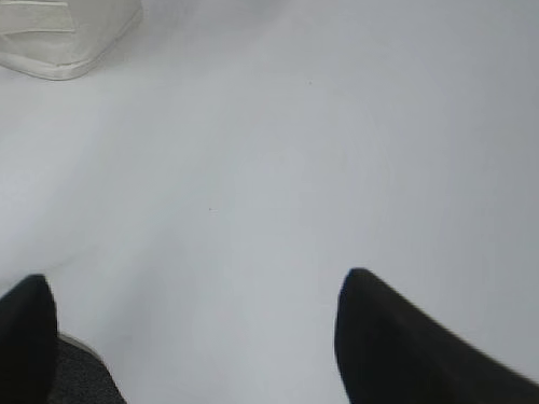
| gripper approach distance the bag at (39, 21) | 37.2 centimetres. |
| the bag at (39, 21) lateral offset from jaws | 12.5 centimetres left. |
